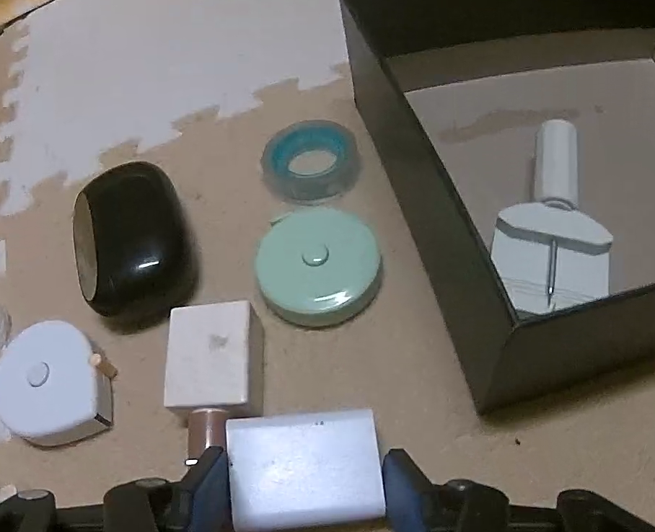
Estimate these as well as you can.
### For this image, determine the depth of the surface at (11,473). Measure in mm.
187mm

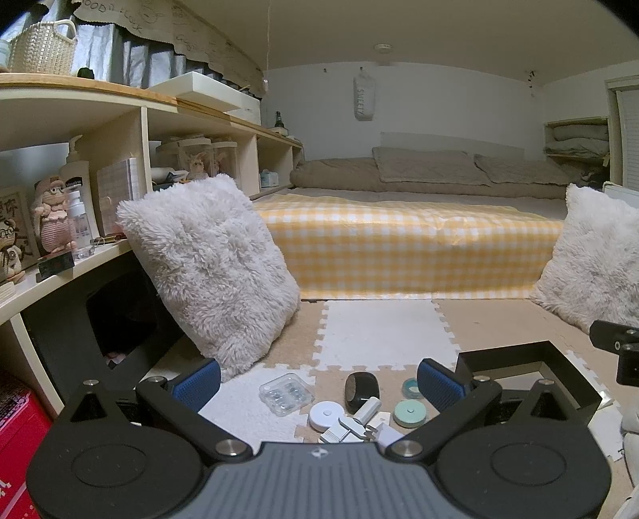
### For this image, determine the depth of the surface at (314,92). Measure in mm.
1794mm

